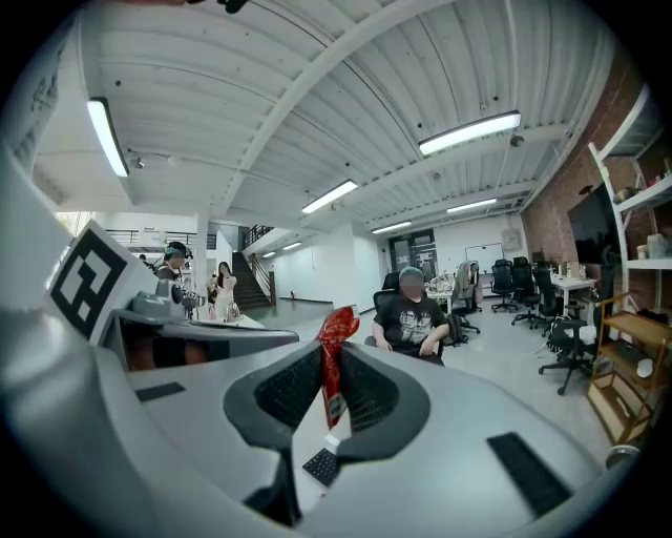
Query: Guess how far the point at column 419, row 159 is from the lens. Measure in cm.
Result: Roughly 205 centimeters from the viewpoint.
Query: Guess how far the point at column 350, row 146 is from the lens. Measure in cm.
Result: Roughly 184 centimeters from the viewpoint.
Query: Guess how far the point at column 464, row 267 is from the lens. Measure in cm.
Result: Roughly 228 centimeters from the viewpoint.
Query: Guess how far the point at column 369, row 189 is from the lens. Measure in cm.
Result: Roughly 278 centimeters from the viewpoint.
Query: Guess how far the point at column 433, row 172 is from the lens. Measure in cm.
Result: Roughly 236 centimeters from the viewpoint.
